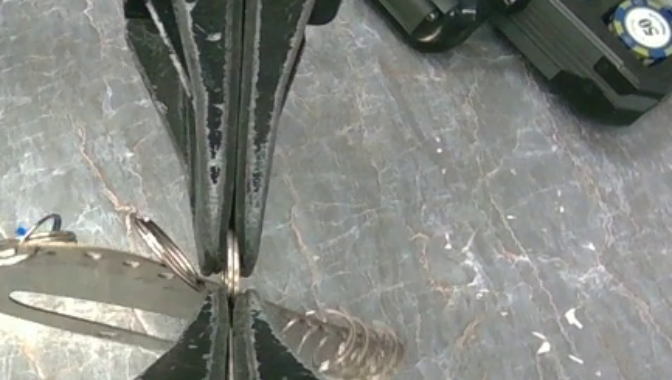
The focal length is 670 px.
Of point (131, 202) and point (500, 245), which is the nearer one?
point (131, 202)

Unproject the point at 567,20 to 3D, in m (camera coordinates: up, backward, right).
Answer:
(0.093, -0.397, 0.125)

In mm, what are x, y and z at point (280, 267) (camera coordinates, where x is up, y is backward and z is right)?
(-42, -357, -31)

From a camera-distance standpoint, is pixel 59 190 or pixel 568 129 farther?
pixel 568 129

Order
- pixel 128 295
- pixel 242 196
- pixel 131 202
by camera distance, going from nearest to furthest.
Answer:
pixel 242 196
pixel 128 295
pixel 131 202

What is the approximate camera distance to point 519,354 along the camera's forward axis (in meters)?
0.364

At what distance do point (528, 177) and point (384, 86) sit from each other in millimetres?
101

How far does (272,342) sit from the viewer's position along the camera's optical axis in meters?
0.108

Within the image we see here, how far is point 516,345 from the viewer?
36.6 cm

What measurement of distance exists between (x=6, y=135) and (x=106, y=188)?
0.066m

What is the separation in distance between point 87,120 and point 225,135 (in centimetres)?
26.2

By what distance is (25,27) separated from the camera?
1.278ft

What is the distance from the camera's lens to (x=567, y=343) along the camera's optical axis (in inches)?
14.64

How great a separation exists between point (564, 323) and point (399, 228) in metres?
0.100

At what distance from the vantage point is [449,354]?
0.355 metres

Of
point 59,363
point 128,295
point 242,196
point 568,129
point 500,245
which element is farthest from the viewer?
point 568,129

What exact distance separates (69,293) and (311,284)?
0.126m

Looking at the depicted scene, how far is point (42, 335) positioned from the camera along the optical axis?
0.314 meters

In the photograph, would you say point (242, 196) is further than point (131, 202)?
No

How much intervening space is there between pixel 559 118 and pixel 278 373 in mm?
378

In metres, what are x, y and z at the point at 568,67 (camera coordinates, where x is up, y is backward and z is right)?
(0.070, -0.413, 0.132)

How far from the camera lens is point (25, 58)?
1.248 feet

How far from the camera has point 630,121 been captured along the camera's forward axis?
41.2 cm
